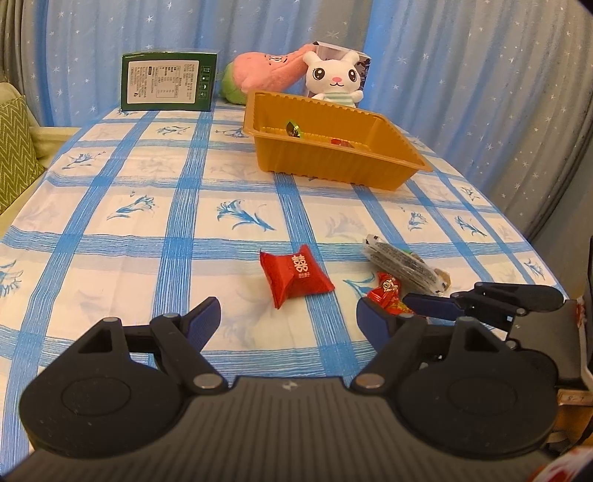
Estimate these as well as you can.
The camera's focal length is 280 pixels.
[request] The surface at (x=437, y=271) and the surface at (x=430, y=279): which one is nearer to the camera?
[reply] surface at (x=430, y=279)
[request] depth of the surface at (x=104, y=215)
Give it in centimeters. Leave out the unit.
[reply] 25
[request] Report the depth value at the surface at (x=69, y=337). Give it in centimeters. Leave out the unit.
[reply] 15
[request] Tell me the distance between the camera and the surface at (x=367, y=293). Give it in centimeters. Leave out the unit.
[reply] 24
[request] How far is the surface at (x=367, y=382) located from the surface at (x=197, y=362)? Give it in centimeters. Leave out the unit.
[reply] 4
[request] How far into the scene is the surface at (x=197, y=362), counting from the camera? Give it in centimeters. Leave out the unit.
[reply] 7
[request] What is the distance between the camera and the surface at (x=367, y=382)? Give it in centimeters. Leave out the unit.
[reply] 6
